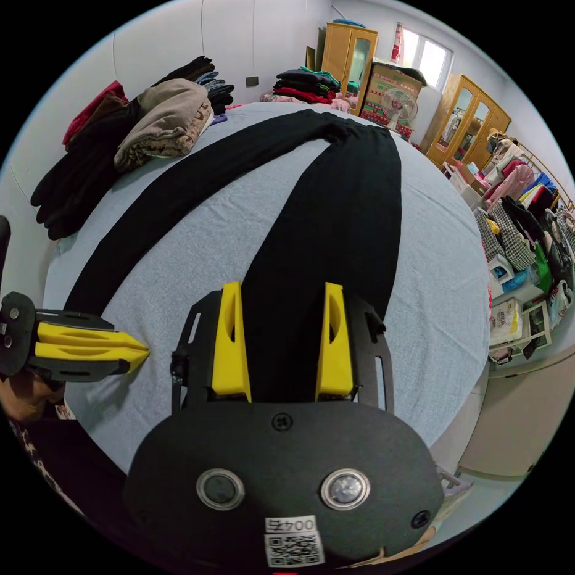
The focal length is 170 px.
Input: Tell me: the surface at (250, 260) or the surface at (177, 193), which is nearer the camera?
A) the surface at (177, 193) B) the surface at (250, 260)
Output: B
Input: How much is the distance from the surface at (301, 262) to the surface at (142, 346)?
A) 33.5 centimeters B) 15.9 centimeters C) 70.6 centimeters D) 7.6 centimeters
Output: B
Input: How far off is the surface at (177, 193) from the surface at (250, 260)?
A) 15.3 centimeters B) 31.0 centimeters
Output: A
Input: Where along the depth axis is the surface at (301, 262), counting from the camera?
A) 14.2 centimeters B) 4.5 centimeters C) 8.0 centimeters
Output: A
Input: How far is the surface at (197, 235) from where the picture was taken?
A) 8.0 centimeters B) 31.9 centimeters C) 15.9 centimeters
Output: C
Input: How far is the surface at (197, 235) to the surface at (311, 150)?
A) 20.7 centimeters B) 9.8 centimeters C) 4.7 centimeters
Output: A
